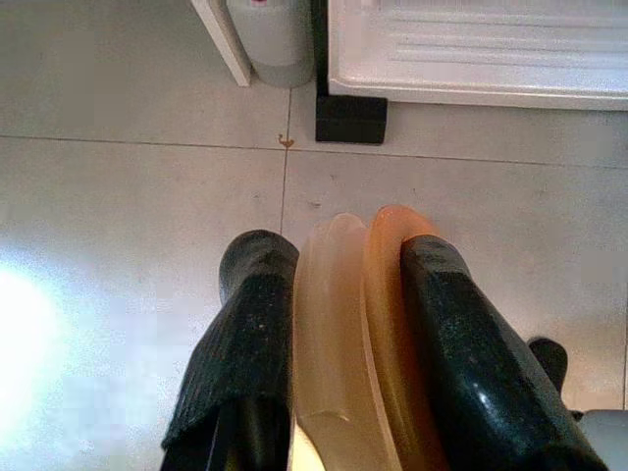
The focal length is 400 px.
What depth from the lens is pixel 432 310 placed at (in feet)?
0.219

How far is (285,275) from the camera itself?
7.7 centimetres

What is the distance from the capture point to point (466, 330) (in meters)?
0.061

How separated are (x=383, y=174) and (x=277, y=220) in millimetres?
197

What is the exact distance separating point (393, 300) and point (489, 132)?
700 mm

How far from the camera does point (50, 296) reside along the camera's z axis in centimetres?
70.2

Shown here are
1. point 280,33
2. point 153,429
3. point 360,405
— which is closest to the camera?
point 360,405

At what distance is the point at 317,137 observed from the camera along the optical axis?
0.682 m

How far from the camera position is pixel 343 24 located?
0.518 m

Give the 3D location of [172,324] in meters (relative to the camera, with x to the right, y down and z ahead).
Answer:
(-0.252, 0.151, 0.682)

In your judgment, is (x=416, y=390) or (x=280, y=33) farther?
(x=280, y=33)

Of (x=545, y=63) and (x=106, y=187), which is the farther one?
(x=106, y=187)

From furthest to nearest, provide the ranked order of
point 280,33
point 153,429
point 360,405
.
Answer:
point 153,429 > point 280,33 > point 360,405

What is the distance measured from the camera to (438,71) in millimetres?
602

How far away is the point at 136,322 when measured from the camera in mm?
687

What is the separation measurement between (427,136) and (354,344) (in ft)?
2.211

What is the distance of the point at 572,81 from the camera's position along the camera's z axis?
0.600m

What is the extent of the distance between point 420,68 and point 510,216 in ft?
0.932

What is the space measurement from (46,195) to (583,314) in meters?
0.958

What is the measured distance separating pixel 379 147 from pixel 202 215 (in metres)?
0.328

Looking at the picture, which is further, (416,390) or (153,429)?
(153,429)

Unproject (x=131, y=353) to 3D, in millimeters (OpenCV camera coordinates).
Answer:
(-322, 202, 682)

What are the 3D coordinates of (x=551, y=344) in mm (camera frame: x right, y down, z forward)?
(370, 173, 632)
